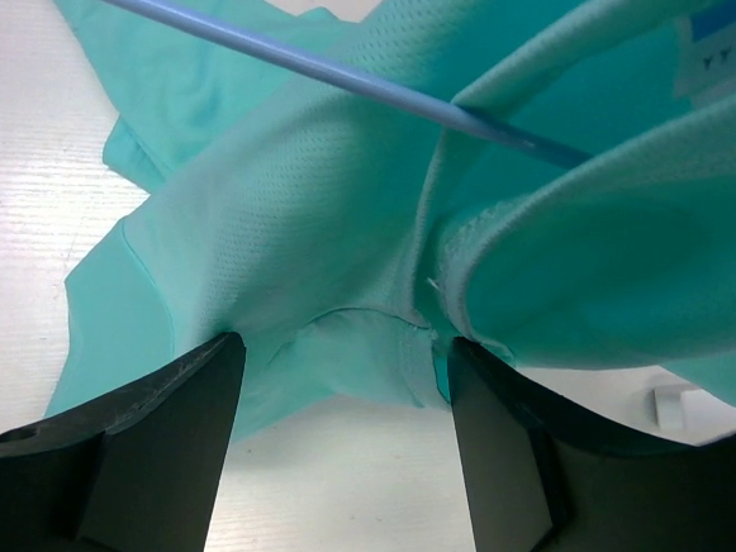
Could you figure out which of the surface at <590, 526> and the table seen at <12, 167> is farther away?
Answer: The table seen at <12, 167> is the farther one.
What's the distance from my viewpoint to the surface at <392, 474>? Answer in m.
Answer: It's roughly 0.314 m from the lens.
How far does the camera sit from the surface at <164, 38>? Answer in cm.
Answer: It's 31.1 cm away.
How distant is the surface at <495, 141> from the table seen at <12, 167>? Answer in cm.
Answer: It comes to 30.9 cm.
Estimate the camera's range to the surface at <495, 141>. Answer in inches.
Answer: The surface at <495, 141> sits about 3.6 in away.
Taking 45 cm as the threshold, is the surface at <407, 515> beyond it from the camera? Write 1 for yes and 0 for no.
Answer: 0
